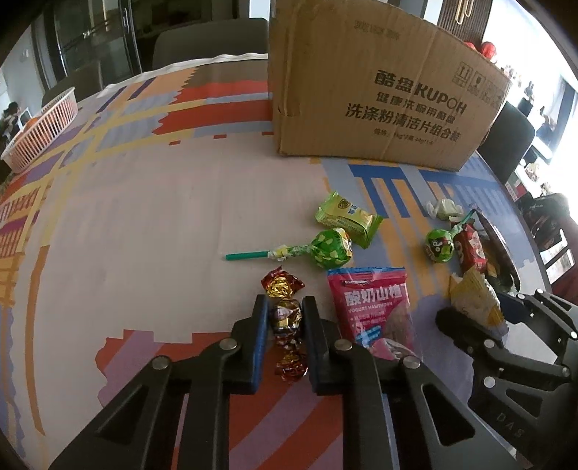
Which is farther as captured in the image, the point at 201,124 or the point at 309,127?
the point at 201,124

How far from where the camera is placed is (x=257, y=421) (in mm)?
90

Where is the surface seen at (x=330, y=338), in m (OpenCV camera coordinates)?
(0.017, 0.042, 0.084)

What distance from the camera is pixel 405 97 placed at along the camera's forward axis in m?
0.138

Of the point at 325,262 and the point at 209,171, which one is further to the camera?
the point at 209,171

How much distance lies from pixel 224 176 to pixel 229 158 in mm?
25

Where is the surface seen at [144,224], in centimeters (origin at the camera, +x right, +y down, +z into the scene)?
(-11.2, -0.9, 14.8)

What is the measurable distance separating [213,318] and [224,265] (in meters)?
0.034

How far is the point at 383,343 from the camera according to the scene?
0.104 metres

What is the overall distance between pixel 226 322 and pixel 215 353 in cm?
5.1

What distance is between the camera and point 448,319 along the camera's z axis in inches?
4.28

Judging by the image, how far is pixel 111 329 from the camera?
10.5 centimetres

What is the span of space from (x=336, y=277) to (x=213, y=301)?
74 mm

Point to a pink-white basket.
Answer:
(43, 129)

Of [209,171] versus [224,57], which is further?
[224,57]

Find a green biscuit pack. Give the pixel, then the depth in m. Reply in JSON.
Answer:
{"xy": [348, 216], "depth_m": 0.148}

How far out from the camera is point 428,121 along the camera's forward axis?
0.158 m

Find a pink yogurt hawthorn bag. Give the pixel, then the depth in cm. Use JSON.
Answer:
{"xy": [371, 308], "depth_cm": 11.3}

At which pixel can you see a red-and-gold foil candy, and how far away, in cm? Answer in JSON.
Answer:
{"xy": [285, 319], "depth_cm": 10.7}

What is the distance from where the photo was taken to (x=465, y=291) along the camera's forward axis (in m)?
0.099

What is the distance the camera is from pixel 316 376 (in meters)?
0.065
